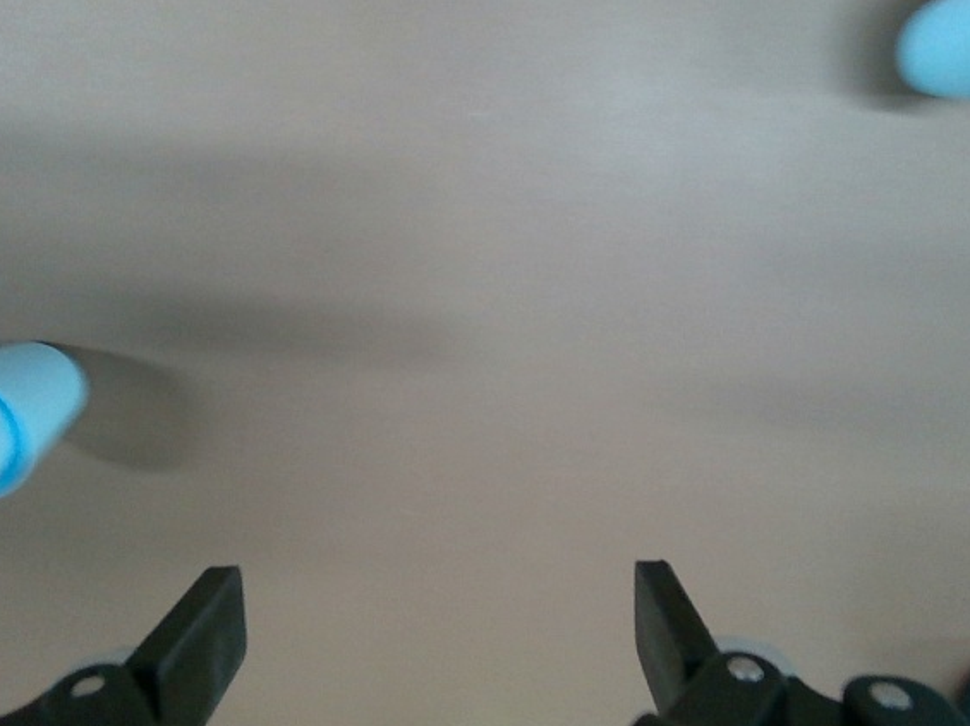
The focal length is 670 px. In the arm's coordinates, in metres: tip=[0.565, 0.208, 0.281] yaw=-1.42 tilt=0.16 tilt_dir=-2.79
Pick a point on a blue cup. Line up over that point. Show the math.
Blue cup: at (965, 47)
Going straight down, the gripper lands at: (451, 301)
Error right in the image: about 0.277 m
Error up in the image: about 0.148 m
Image right, in the arm's axes = (cos(yaw), sin(yaw)) = (cos(-1.42), sin(-1.42)) = (0.150, -0.989)
Image up, in the arm's axes = (-sin(yaw), cos(yaw)) = (0.989, 0.150)
Move = error right * image right + error up * image up = 0.277 * (0.150, -0.989) + 0.148 * (0.989, 0.150) = (0.188, -0.252) m
New position = tip + move = (0.565, 0.208) + (0.188, -0.252) = (0.753, -0.044) m
Distance to move = sqrt(0.188^2 + (-0.252)^2) = 0.314 m
Lined up before moving (within 0.02 m)? 0.314 >= 0.02, so no
